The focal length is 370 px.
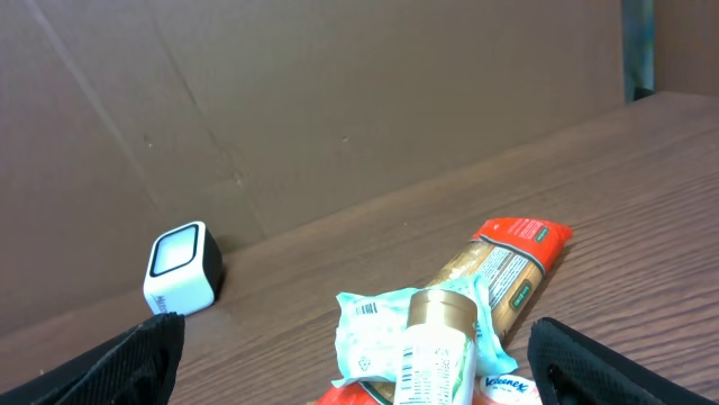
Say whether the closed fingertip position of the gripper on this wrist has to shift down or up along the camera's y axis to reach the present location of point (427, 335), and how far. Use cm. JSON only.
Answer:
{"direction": "down", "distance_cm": 4.9}

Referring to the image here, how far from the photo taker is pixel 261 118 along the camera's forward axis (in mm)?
581

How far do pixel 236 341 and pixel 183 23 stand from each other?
443 millimetres

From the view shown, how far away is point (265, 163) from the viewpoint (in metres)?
0.61

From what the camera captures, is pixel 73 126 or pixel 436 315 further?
pixel 73 126

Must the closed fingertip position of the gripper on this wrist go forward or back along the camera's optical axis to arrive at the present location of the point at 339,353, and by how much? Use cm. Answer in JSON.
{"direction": "forward", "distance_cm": 18.8}

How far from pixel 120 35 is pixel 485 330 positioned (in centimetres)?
60.2

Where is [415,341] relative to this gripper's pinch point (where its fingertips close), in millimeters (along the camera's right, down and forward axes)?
(37, 53, 133)

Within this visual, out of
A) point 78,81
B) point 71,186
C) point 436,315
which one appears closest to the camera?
point 436,315

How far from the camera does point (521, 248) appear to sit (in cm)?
34.1

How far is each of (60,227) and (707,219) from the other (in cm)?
89.3

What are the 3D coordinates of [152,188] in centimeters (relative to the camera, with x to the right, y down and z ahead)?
(-34.6, -2.1, 61.4)

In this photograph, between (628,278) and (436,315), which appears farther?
(628,278)

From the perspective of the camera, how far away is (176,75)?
21.51 inches

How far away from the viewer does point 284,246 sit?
60.1 cm

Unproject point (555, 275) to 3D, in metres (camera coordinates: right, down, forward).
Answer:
(0.188, 0.070, 0.342)

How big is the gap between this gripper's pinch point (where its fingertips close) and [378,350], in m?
0.19

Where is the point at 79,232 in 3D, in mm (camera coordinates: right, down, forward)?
(-488, 55, 636)

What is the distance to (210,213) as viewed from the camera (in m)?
0.64

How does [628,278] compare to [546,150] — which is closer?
[628,278]

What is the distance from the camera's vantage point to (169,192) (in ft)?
2.03

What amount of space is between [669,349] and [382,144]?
447 mm

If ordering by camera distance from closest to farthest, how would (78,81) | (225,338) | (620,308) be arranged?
(620,308), (225,338), (78,81)

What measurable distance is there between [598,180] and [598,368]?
0.46 metres

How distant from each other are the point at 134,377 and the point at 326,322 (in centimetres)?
33.5

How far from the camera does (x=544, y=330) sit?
0.09 metres

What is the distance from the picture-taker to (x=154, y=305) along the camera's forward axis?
1.643 ft
